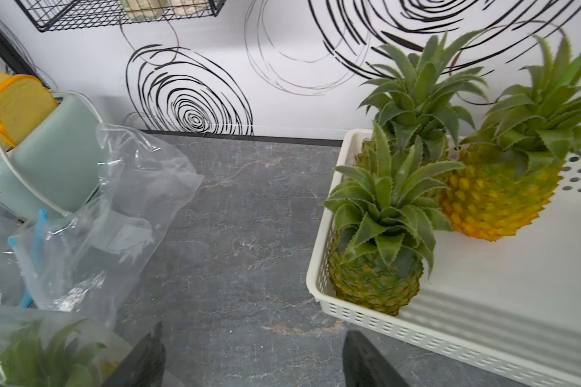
Between the pineapple located at (x=388, y=219) and the white basket located at (x=536, y=306), the closer to the fingers is the pineapple.
